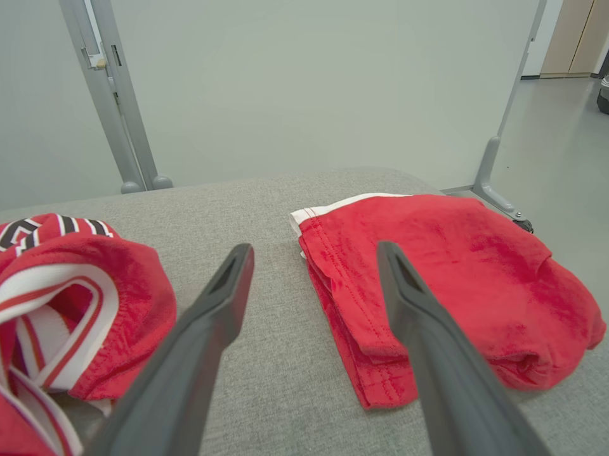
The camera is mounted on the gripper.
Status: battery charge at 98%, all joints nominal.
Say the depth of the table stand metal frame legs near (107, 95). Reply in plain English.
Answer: Depth: 542 mm.
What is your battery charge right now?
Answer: 98%
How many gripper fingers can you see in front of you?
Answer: Two gripper fingers
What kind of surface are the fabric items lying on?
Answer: A flat grey, fabric-like surface
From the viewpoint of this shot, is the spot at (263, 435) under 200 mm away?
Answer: yes
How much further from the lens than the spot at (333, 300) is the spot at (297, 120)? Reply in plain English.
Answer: Roughly 469 mm farther from the camera.
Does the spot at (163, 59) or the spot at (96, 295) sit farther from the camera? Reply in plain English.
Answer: Looks like the spot at (163, 59).
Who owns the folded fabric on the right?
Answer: I can't tell from the photo who owns it.
